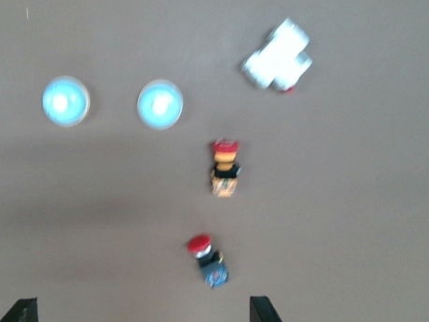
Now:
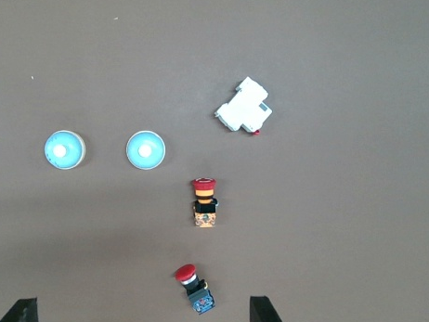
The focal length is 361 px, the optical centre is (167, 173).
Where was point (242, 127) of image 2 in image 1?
[273, 83]
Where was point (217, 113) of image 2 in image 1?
[245, 66]
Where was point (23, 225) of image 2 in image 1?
[19, 186]
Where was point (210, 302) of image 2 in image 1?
[224, 276]
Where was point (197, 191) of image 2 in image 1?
[216, 156]
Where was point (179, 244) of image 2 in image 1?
[193, 212]
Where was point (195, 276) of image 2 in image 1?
[209, 249]
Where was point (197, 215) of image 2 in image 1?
[215, 181]
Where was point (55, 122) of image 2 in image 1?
[54, 67]
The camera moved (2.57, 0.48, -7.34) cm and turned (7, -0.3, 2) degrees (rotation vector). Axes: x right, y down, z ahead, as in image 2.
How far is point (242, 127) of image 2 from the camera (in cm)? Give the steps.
Same point in image 1: (273, 83)
Lens distortion: small
Corrected for the turn = (273, 83) rotated by (-7, 0.3, -2) degrees = (270, 125)
Shift in x = 270 − 242 = 28 px
Pixels from centre = 270 − 167 = 103 px
Depth = (focal length × move right − pixels from centre × move ahead) / shift = (361 × 2.57 − 103 × (-7.34)) / 28 = (927.77 − (-756.02)) / 28 = 1683.79 / 28 = 60.1 cm
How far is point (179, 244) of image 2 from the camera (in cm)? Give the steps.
Same point in image 1: (193, 212)
Lens distortion: small
Corrected for the turn = (193, 212) rotated by (-7, 0.3, -2) degrees = (198, 256)
Shift in x = 198 − 179 = 19 px
Pixels from centre = 198 − 167 = 31 px
Depth = (focal length × move right − pixels from centre × move ahead) / shift = (361 × 2.57 − 31 × (-7.34)) / 19 = (927.77 − (-227.54)) / 19 = 1155.31 / 19 = 60.8 cm
